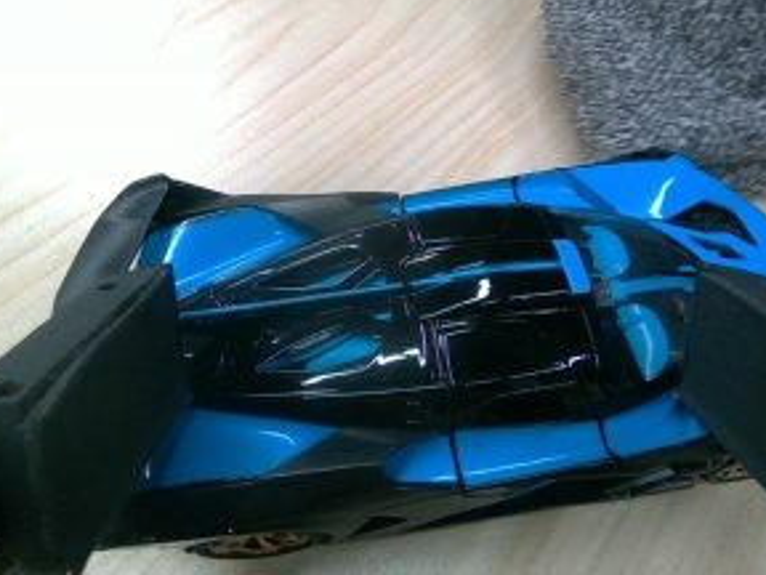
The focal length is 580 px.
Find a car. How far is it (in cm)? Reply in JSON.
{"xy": [432, 334], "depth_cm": 9.9}
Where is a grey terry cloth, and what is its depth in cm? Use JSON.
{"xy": [687, 17], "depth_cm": 14.4}
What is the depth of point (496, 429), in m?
0.10
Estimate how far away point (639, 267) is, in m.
0.11
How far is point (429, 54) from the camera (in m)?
0.19
